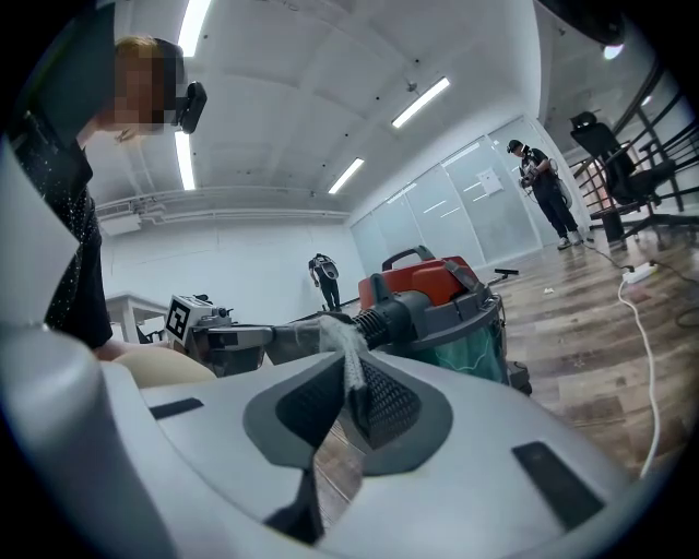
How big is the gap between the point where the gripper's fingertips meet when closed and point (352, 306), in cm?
434.5

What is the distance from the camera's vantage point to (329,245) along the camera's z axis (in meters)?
5.116

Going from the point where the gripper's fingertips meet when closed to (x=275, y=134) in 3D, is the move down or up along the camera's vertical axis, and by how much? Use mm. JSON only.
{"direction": "up", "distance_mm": 3039}

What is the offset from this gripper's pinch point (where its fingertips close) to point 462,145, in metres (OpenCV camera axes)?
(2.341, -2.785, 2.409)

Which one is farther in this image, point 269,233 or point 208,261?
point 269,233

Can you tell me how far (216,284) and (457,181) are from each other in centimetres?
573.5

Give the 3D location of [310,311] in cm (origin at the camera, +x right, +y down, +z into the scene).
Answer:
(-108.9, 96.7, 432.2)

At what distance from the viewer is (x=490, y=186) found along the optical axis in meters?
2.391

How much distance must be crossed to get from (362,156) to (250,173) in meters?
2.972

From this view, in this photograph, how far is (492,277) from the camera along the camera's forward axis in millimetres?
1751

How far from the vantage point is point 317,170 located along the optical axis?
420.5 centimetres

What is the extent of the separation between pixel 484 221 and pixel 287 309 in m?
4.873

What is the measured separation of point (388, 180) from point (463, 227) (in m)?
2.348

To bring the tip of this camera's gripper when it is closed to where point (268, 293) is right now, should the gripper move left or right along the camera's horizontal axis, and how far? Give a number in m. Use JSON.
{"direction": "left", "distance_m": 2.032}

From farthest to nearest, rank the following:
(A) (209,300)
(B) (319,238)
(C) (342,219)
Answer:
(C) (342,219) → (B) (319,238) → (A) (209,300)

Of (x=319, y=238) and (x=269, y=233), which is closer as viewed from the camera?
(x=269, y=233)

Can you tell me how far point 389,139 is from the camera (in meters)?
3.456

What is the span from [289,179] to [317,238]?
6.328 ft

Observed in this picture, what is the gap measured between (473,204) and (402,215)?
5.705 feet

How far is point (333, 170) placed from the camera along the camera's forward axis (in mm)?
4314

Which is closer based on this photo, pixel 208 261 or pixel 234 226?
pixel 208 261

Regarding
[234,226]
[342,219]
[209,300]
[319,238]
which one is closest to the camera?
[209,300]

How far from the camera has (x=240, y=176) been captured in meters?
3.355

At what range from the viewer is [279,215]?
4.025m

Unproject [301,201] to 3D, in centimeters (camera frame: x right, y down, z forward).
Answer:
(-151.3, -230.2, 472.0)

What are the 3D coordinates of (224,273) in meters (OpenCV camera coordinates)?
(-2.945, -0.057, 3.287)

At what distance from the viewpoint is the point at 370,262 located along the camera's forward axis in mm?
5188
